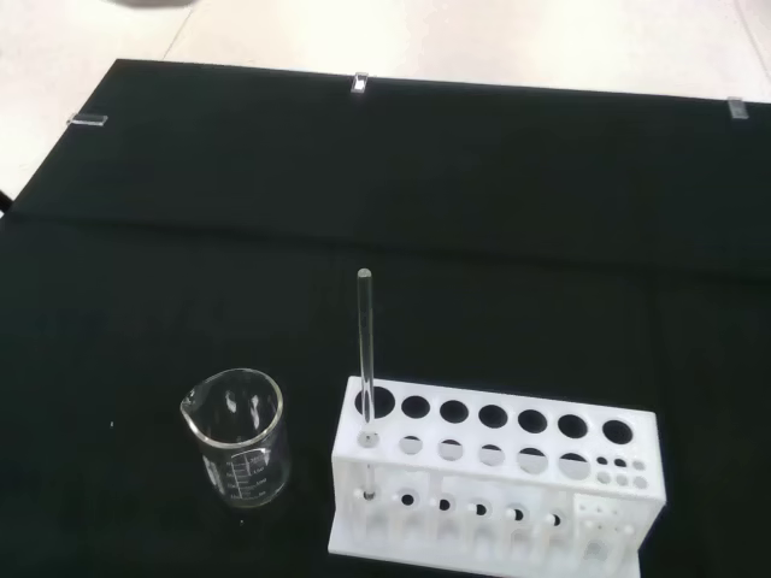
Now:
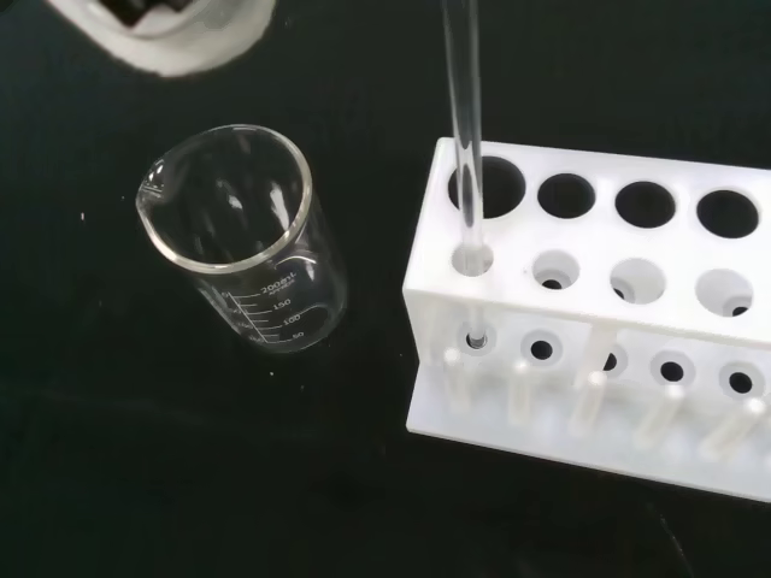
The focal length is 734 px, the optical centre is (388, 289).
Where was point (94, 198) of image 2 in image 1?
[119, 412]
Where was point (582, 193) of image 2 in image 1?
[423, 405]
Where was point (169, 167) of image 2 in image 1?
[199, 391]
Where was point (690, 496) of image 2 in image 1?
out of view
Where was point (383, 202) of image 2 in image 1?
[311, 413]
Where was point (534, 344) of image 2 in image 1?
[403, 497]
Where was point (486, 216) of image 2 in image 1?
[375, 417]
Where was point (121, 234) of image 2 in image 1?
[138, 435]
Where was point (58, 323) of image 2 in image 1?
[96, 493]
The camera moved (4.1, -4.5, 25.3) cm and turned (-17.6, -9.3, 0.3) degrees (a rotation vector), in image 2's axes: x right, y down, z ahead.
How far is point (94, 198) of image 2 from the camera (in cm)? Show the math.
In image 1: (119, 412)
Lens distortion: small
Without the rotation = (119, 412) rotated by (17.6, 9.3, -0.3) degrees = (249, 185)
Shift in x = 249 - 94 = 155 px
Pixels from centre = 249 - 388 = -139 px
Depth = (focal length * move right - pixels from centre * move ahead) / shift = (734 * 4.1 - (-139) * 25.3) / 155 = (3009.4 - (-3516.7)) / 155 = 6526.1 / 155 = 42.1 cm
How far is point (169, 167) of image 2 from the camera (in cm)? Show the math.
In image 1: (199, 391)
Lens distortion: small
Without the rotation = (199, 391) rotated by (17.6, 9.3, -0.3) degrees = (322, 164)
Shift in x = 322 - 169 = 153 px
Pixels from centre = 322 - 388 = -66 px
Depth = (focal length * move right - pixels from centre * move ahead) / shift = (734 * 4.1 - (-66) * 25.3) / 153 = (3009.4 - (-1669.8)) / 153 = 4679.2 / 153 = 30.6 cm
